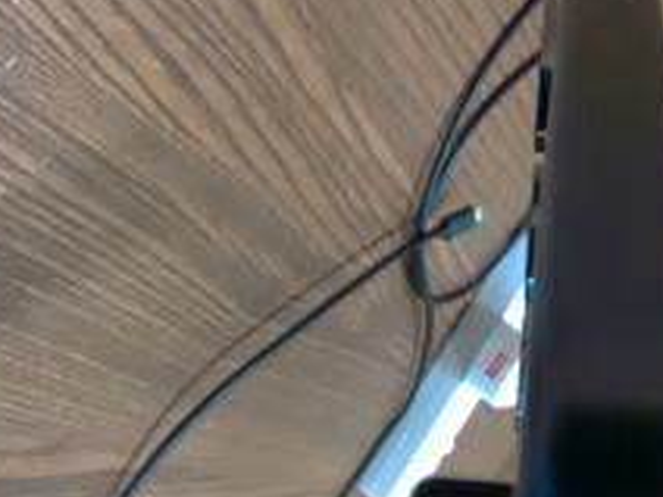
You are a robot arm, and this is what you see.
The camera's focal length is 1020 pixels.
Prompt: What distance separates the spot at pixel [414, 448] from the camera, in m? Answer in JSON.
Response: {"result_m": 0.676}

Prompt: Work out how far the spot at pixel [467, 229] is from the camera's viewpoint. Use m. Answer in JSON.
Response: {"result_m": 0.557}

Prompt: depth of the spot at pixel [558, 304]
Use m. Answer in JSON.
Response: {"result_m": 0.061}

